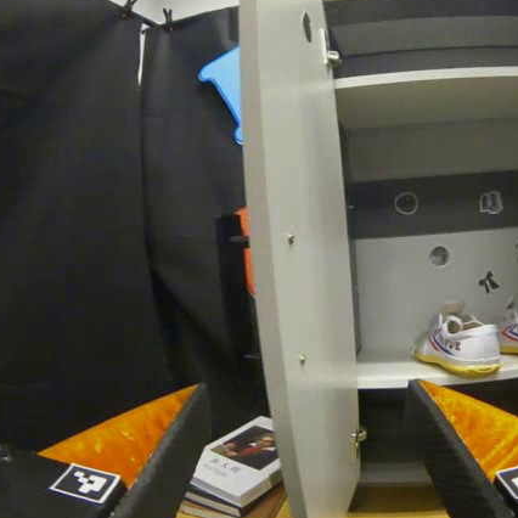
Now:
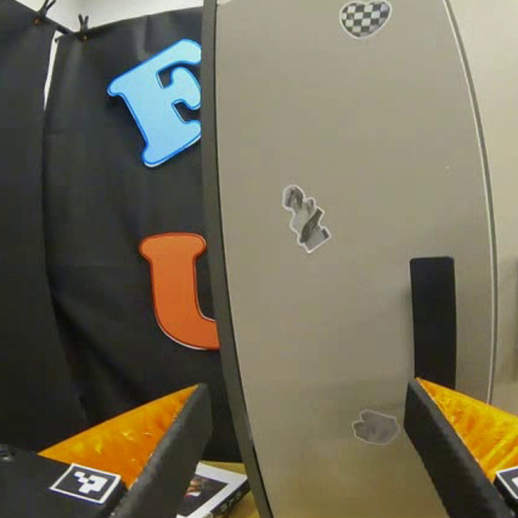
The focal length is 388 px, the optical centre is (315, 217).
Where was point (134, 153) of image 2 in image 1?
[226, 133]
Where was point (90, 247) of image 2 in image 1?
[187, 219]
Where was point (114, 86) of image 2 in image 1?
[204, 73]
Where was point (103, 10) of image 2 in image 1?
[183, 3]
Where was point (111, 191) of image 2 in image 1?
[206, 168]
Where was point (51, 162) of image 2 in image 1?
[148, 143]
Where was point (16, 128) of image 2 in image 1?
[114, 112]
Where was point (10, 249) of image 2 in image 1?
[111, 221]
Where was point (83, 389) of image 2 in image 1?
[169, 355]
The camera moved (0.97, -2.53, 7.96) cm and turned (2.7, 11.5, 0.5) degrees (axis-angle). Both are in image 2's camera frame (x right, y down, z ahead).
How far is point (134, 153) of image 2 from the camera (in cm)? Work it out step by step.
Same point in image 1: (226, 133)
Lens distortion: too large to triangulate
Depth by eye: about 84.9 cm
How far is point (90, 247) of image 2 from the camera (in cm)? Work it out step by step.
Same point in image 1: (187, 219)
Lens distortion: too large to triangulate
Depth by eye: about 80.6 cm
